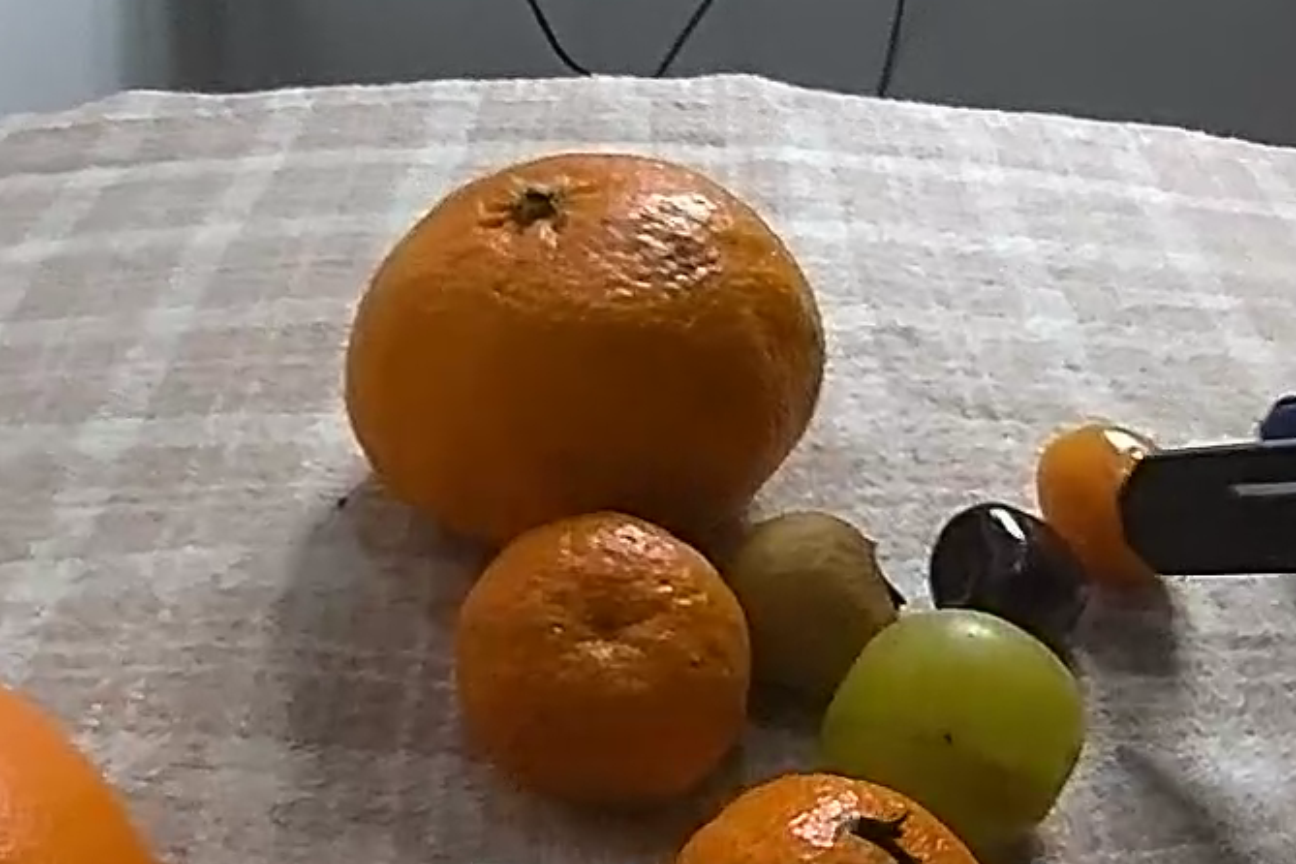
To push the kiwi away from the dark fruit near (1006, 564), should I put my hand on the right or left side of the kiwi, as seen from the camera? Answer: right
If you slide a card upward over the picture from the bottom, which of the green fruit near (952, 723) or the kiwi disappears sooner? Answer: the green fruit
In the camera image, which way does the gripper travel when it goes straight from the mandarin near (599, 655) over to the dark fruit near (1006, 564): left or right? Answer: right
To shift the view from the kiwi toward the mandarin near (599, 655), should the camera pan right or left? Answer: left
If the green fruit near (952, 723) were slid straight up to the top edge of the photo, would it still be in the left half? Answer: no
